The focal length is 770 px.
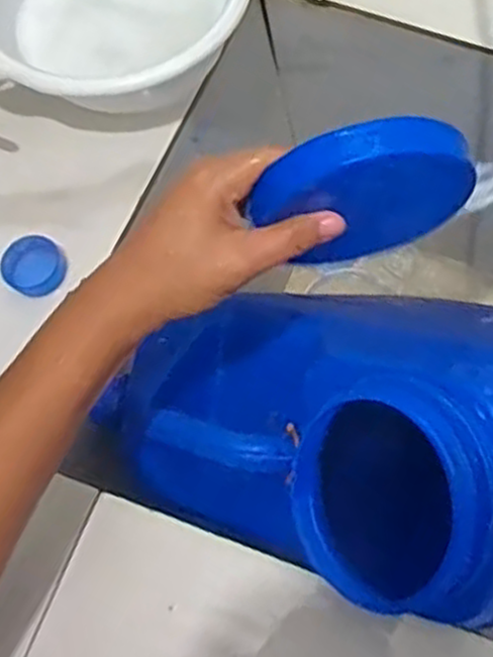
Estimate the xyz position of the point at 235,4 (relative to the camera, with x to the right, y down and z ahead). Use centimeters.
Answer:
(-0.8, -22.7, 51.6)

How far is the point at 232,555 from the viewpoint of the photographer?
50.1 cm

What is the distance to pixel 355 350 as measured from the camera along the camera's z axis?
1.590 ft

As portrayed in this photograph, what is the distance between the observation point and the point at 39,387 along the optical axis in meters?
0.38

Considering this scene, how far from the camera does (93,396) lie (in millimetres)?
392

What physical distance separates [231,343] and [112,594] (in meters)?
0.17

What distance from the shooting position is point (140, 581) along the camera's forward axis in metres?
0.50

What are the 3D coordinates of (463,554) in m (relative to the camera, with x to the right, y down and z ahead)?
(0.111, 0.112, 0.403)

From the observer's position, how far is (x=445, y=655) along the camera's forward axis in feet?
1.59

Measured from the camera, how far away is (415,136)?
13.60 inches

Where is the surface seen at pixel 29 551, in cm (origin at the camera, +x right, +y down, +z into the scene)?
(-12.5, 12.8, 51.4)

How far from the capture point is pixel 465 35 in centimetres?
59.5

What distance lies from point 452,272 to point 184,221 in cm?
63.5

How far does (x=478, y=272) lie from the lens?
0.92 metres
